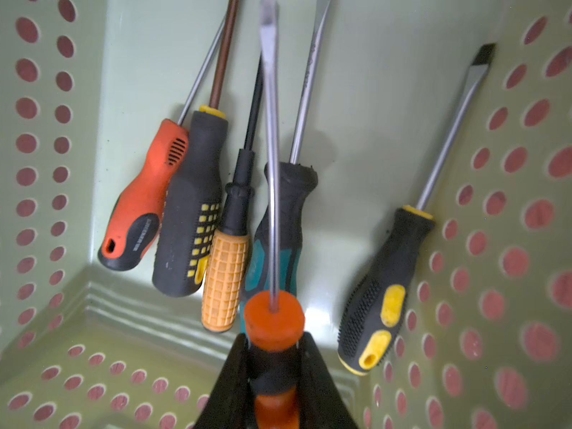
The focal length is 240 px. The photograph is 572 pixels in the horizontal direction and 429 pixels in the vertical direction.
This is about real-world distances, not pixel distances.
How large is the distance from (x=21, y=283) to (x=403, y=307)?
198mm

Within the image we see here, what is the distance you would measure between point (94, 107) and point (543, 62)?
8.01 inches

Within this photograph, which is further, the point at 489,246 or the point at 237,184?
the point at 237,184

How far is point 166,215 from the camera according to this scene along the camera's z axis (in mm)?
126

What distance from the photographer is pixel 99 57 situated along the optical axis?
0.128 meters

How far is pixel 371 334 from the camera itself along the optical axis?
0.398ft

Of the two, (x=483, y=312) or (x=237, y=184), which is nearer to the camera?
(x=483, y=312)

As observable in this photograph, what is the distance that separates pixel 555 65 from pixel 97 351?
25.9cm

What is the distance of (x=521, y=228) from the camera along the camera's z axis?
7.8cm

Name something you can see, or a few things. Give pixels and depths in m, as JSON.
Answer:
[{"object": "screwdriver", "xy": [274, 319], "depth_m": 0.077}]

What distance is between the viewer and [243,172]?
0.129 meters

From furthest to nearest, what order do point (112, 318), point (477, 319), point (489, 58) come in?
1. point (112, 318)
2. point (489, 58)
3. point (477, 319)

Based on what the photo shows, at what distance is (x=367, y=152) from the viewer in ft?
0.417

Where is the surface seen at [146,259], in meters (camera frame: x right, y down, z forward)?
(-0.090, 0.027, 0.153)

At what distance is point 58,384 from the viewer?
135 mm

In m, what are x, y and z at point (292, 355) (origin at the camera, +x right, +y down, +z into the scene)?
(0.002, 0.041, 0.076)

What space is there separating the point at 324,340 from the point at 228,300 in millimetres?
65

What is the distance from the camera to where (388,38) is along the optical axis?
0.380 feet
